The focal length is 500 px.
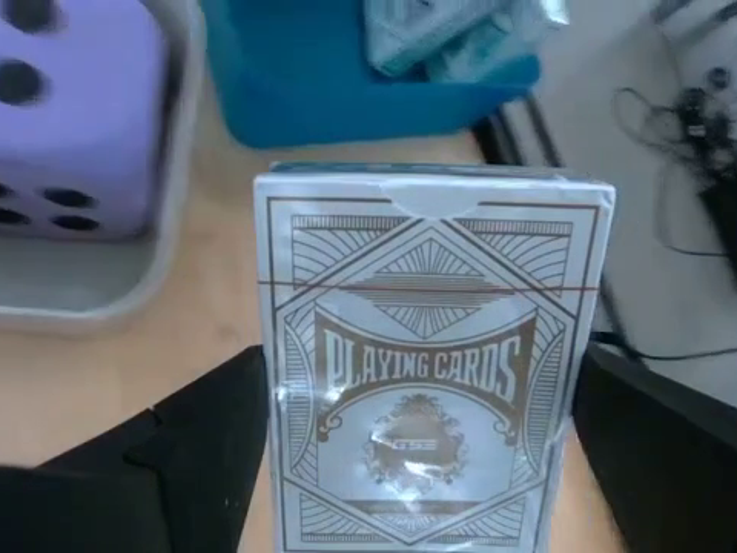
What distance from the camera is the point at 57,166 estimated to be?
0.527 feet

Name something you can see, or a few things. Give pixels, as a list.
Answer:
- teal box [367,77]

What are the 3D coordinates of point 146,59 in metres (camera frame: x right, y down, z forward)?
(-0.079, -0.077, 0.177)

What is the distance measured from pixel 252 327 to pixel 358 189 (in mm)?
176

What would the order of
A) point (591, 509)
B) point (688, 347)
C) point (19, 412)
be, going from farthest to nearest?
point (688, 347) → point (591, 509) → point (19, 412)

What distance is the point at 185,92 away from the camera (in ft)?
0.605

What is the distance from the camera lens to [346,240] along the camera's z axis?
0.092m

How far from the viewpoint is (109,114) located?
16.7cm

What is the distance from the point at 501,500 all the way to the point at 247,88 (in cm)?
19.5

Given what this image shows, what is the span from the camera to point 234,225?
0.263m

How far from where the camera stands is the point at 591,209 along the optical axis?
89mm

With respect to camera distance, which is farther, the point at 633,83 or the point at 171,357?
the point at 633,83

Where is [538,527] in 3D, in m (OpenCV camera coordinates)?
(0.038, 0.056, 0.110)

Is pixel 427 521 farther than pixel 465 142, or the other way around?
pixel 465 142

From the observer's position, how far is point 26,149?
0.154 m

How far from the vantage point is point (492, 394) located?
0.328 feet

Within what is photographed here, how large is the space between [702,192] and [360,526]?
2398 millimetres

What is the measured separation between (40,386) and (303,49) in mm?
237
